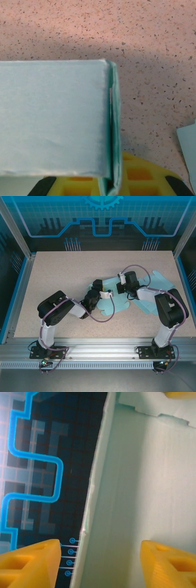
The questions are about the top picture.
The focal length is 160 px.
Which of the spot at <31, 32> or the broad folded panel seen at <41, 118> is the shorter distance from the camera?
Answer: the broad folded panel seen at <41, 118>
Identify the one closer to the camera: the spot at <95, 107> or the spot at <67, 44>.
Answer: the spot at <95, 107>
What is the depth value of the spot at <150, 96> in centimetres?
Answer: 15.2 cm
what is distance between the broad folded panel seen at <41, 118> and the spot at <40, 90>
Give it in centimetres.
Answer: 1.2 cm
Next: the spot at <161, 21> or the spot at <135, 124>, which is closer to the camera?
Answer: the spot at <135, 124>
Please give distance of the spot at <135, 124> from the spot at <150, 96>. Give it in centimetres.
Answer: 3.2 cm
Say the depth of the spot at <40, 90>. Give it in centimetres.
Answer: 6.6 cm
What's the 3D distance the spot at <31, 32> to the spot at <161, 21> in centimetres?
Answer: 16.3 cm
